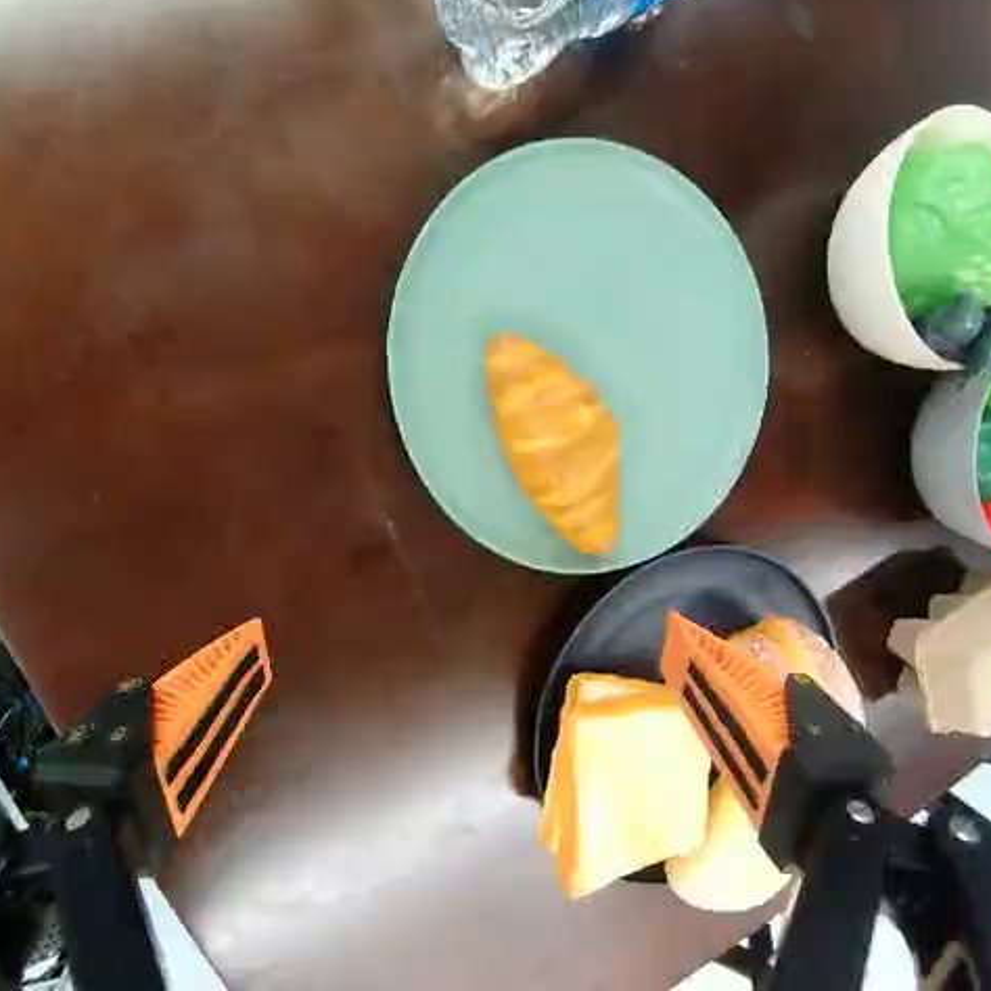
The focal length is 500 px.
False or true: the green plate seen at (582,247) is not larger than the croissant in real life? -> False.
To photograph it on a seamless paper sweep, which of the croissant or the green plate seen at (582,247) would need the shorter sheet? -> The croissant.
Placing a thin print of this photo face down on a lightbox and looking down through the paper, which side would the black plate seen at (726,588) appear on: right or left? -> Left.
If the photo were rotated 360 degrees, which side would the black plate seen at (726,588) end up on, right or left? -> Right.
